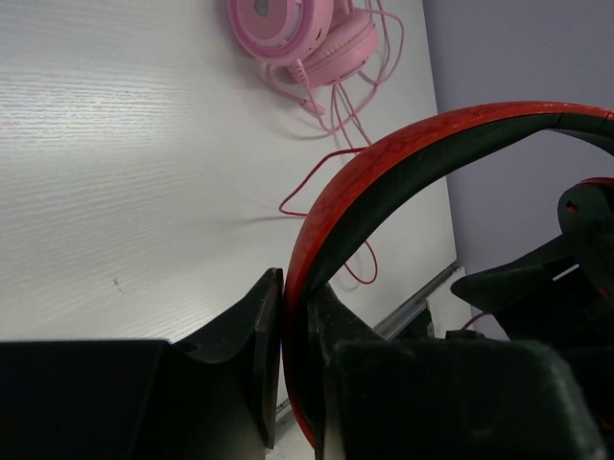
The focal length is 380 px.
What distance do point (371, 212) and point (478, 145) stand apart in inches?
1.44

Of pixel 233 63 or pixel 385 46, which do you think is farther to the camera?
pixel 385 46

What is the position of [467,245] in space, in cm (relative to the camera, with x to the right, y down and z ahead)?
(34.1, 2.2, 80.7)

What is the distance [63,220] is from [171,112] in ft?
0.420

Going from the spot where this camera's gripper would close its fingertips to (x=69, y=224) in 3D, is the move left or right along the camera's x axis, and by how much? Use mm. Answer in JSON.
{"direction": "left", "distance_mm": 166}

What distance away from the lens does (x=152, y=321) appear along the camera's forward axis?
0.310 metres

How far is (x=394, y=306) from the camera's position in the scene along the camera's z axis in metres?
0.606

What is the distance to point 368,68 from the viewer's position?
570 mm

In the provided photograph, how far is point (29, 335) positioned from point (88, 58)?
0.203 m

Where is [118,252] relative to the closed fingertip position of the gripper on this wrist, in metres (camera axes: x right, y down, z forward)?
(-0.143, -0.003, 0.141)

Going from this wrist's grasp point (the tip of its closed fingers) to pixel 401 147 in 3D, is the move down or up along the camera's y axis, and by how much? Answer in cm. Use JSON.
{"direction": "up", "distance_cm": 4.1}

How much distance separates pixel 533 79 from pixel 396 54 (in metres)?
0.248

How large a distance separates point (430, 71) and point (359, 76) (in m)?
0.264

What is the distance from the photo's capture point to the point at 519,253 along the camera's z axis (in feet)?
2.440

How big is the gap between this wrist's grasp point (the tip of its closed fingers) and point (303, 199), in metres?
0.307

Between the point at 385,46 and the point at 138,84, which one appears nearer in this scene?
the point at 138,84

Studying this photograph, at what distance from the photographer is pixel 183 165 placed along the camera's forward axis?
0.335m

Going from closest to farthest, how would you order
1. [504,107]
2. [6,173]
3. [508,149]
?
[504,107] → [6,173] → [508,149]

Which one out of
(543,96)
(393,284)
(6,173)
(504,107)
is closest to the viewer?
(504,107)

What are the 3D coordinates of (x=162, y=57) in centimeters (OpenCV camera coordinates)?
(-12.8, -15.5, 32.3)

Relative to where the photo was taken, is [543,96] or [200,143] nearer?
[200,143]

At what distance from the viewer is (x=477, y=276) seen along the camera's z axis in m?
0.239

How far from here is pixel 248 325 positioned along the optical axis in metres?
0.088

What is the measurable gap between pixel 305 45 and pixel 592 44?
52.9cm

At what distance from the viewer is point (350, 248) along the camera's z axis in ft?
0.372

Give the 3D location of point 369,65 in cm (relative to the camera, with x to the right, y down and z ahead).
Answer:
(9.2, -26.0, 57.2)

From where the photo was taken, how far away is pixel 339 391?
31mm
